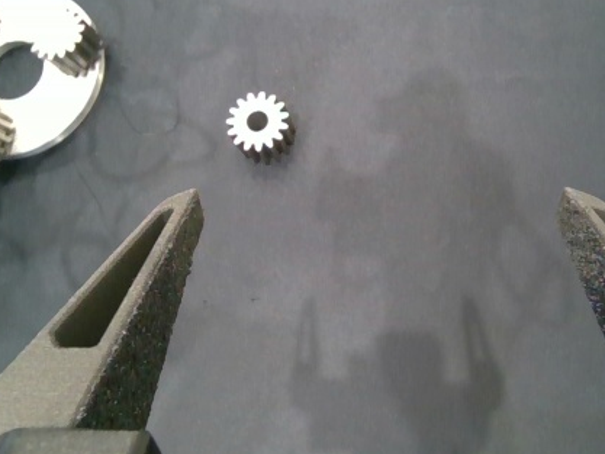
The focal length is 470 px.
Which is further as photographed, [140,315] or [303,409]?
[303,409]

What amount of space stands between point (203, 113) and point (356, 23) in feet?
0.428

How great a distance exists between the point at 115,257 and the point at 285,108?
23.6 cm

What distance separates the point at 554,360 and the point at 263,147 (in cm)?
23.1

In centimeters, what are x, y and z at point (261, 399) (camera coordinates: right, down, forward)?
(-2.6, 11.1, 30.5)

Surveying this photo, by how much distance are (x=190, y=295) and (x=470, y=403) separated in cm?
19.5

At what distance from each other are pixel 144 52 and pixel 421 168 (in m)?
0.229

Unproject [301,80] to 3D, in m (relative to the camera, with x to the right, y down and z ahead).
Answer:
(-0.001, -0.107, 0.343)

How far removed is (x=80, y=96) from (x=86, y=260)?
122mm

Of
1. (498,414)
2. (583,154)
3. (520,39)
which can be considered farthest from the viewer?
(520,39)

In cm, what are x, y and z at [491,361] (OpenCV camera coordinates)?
(11.8, 8.4, 28.6)

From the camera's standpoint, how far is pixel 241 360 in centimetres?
31.2

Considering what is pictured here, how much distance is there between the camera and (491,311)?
292 mm

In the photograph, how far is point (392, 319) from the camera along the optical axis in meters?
0.301

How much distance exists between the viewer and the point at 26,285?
1.140 feet

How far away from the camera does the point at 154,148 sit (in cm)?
35.2

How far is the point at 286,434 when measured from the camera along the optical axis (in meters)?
0.298

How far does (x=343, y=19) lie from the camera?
1.139 feet

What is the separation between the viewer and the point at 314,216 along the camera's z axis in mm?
323

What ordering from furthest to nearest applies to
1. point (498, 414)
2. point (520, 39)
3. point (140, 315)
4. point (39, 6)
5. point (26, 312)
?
point (39, 6), point (26, 312), point (520, 39), point (498, 414), point (140, 315)

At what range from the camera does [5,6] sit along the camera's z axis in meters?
0.379

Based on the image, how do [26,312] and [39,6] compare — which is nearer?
[26,312]

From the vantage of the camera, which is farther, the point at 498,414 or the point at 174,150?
the point at 174,150
